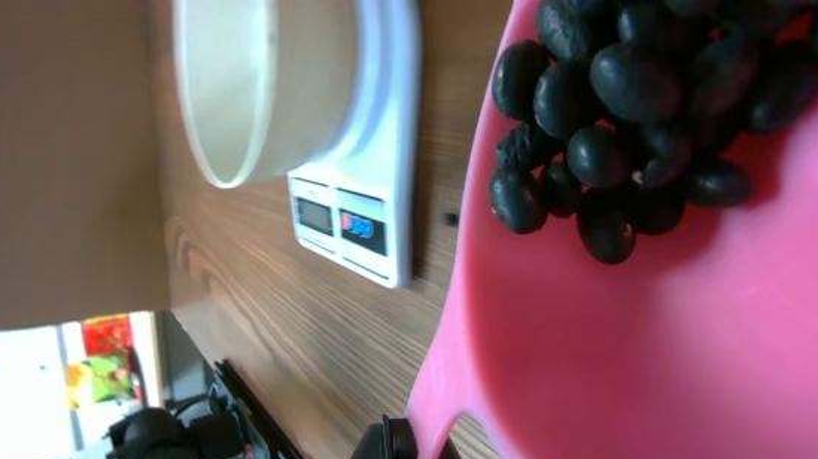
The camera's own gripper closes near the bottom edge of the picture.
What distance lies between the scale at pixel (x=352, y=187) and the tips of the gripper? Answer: Straight-line range from the fingertips to the scale at pixel (x=352, y=187): 26.0 cm.
